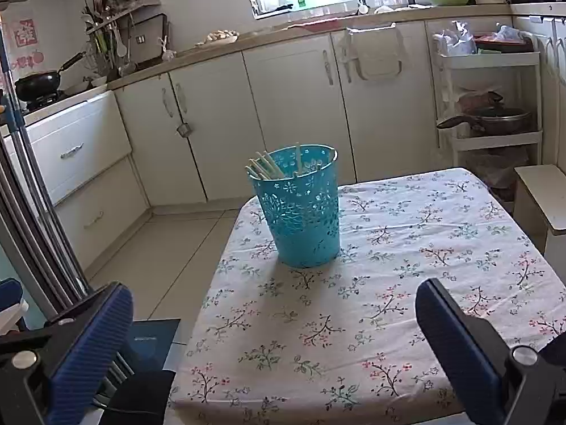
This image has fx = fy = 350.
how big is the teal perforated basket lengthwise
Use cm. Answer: 19.4 centimetres
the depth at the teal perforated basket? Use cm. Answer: 47.1 centimetres
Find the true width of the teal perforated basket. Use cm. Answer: 10.9 centimetres
